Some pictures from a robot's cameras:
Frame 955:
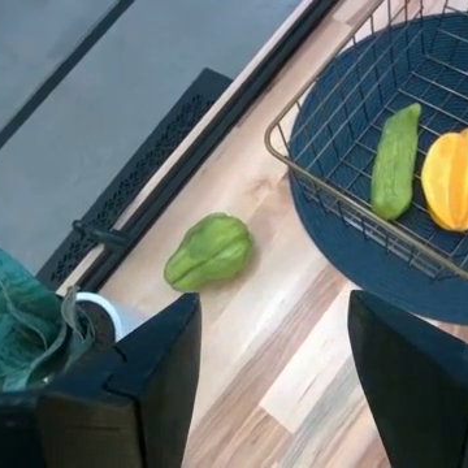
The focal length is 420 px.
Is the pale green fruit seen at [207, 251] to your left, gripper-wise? Yes
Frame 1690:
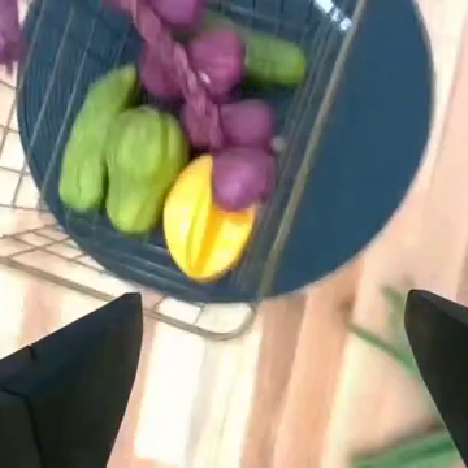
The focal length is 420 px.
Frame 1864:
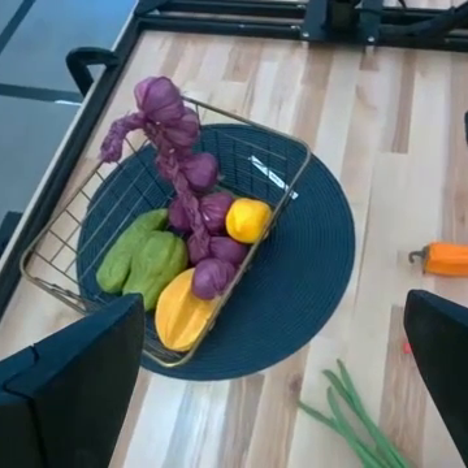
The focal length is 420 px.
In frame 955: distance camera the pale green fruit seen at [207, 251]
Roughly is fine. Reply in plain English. The pale green fruit seen at [207, 251] sits 43 cm from the camera.
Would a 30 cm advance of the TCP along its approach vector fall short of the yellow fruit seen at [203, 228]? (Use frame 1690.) No
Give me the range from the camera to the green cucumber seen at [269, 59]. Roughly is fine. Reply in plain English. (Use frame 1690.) Relative to the camera, the green cucumber seen at [269, 59] sits at a depth of 35 cm.
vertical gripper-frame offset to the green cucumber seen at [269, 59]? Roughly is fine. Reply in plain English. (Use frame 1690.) To line the gripper up with the green cucumber seen at [269, 59] in its own frame, it must move 8 cm up.
